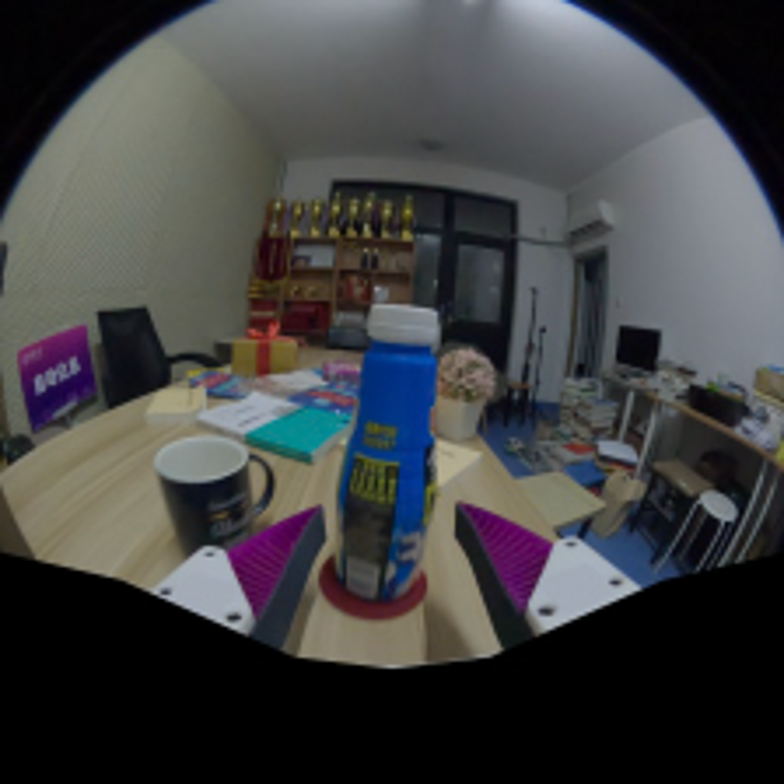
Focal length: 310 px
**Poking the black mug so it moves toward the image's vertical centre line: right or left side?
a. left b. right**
a

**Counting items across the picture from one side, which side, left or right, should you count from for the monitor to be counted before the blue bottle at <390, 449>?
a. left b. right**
b

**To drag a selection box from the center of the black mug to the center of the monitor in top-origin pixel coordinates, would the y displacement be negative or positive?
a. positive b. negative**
b

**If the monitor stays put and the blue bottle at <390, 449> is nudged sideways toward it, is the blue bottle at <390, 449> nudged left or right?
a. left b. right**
b

